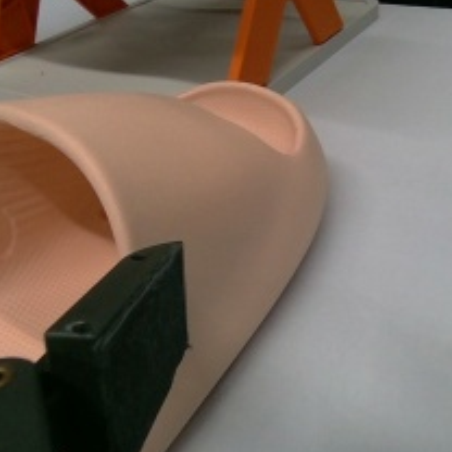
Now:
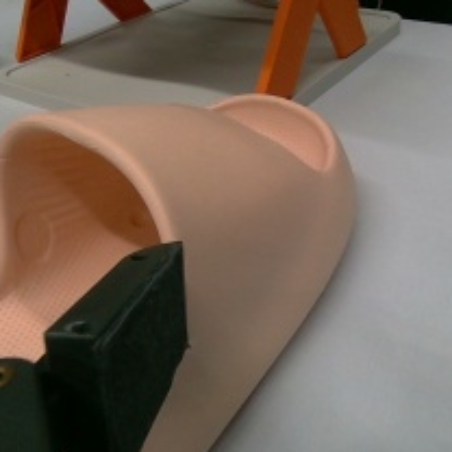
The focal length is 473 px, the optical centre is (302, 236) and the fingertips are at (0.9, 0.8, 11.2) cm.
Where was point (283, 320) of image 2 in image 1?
[251, 305]
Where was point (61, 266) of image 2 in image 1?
[26, 261]
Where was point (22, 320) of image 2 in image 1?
out of view
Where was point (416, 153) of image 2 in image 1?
[391, 134]
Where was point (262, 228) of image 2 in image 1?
[223, 213]
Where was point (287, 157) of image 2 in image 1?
[255, 142]
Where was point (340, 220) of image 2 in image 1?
[310, 203]
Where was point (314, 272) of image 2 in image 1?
[282, 257]
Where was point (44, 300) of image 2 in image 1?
[7, 296]
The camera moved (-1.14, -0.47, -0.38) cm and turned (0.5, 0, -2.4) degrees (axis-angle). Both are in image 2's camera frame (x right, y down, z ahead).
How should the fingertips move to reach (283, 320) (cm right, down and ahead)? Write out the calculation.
Match in image 1: (251, 305)
Lens distortion: small
With the camera's turn undone = (251, 305) rotated by (-0.5, 0, 2.4) degrees = (248, 307)
Parallax in x = 248 − 283 = -35 px
Pixels from centre = 248 − 302 = -54 px
Depth = (focal length × move right − pixels from centre × move ahead) / parallax = (473 × (-1.14) − (-54) × (-0.38)) / (-35) = (-539.22 − 20.52) / (-35) = -559.74 / (-35) = 16.0 cm
Right of the camera = (x − centre x) × depth / focal length = (283 − 302) × 16.0 / 473 = -0.6 cm
Down from the camera = (y − centre y) × depth / focal length = (320 − 236) × 16.0 / 473 = 2.8 cm
From the fingertips = (right, down, depth) − fingertips = (-0.6, 2.8, 16.0) − (0.9, 0.8, 11.2) = (-1.5, 2.0, 4.8) cm
Would the fingertips close on that exact spot? no
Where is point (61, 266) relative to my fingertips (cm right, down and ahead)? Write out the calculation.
Match in image 1: (26, 261)
Lens distortion: small
With the camera's turn undone = (26, 261) rotated by (-0.5, 0, 2.4) degrees = (25, 254)
Parallax in x = 25 − 61 = -36 px
Pixels from centre = 25 − 302 = -277 px
Depth = (focal length × move right − pixels from centre × move ahead) / parallax = (473 × (-1.14) − (-277) × (-0.38)) / (-36) = (-539.22 − 105.26) / (-36) = -644.48 / (-36) = 17.9 cm
Right of the camera = (x − centre x) × depth / focal length = (61 − 302) × 17.9 / 473 = -9.1 cm
Down from the camera = (y − centre y) × depth / focal length = (266 − 236) × 17.9 / 473 = 1.1 cm
From the fingertips = (right, down, depth) − fingertips = (-9.1, 1.1, 17.9) − (0.9, 0.8, 11.2) = (-10.0, 0.3, 6.7) cm
Would the fingertips close on that exact spot? no
